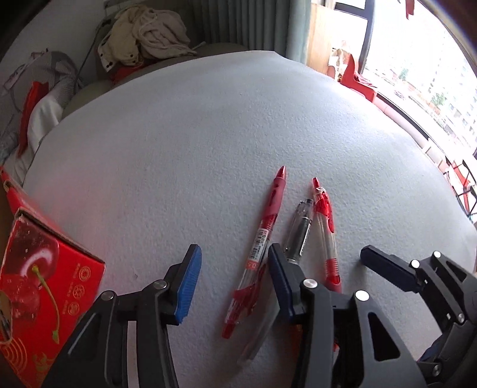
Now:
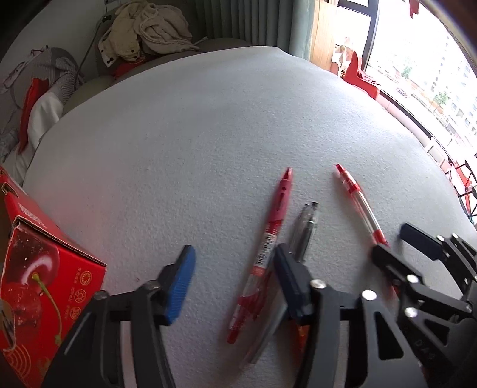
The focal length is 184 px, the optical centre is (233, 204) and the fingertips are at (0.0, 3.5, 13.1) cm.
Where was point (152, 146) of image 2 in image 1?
[151, 147]
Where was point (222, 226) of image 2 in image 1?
[218, 223]
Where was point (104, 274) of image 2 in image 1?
[103, 271]
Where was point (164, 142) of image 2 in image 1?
[162, 143]
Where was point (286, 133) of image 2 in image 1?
[282, 134]
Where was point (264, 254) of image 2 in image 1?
[258, 248]
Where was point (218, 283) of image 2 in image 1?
[215, 278]
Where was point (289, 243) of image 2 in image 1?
[284, 239]
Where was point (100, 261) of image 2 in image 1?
[99, 258]
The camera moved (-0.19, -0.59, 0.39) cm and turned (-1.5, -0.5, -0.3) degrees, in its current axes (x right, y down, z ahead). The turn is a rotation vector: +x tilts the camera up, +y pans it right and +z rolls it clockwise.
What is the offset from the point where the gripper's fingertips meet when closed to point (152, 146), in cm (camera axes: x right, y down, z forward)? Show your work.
In image 1: (151, 147)
Lens distortion: too large to triangulate
Depth by eye ≈ 18.7 cm
Right of the camera ≈ -9.2 cm
Down from the camera ≈ -6.6 cm
Offset = (right, down, depth) - fingertips = (-9.2, -6.6, 18.7) - (0.0, 3.5, 13.1) = (-9.2, -10.1, 5.6) cm
Is that point where the fingertips would close? no
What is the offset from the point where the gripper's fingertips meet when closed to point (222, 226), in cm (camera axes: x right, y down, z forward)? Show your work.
In image 1: (218, 223)
Lens distortion: small
Without the rotation = (218, 223) rotated by (1.5, 0.5, 0.3) degrees = (220, 218)
Parallax in y = 218 - 226 = -8 px, too small to triangulate
Depth by eye ≈ 14.0 cm
Right of the camera = (x - centre x) × depth / focal length = (222 - 233) × 14.0 / 184 = -0.8 cm
Down from the camera = (y - centre y) × depth / focal length = (226 - 204) × 14.0 / 184 = 1.7 cm
Offset = (right, down, depth) - fingertips = (-0.8, 1.7, 14.0) - (0.0, 3.5, 13.1) = (-0.8, -1.8, 0.9) cm
Is that point where the fingertips would close? maybe
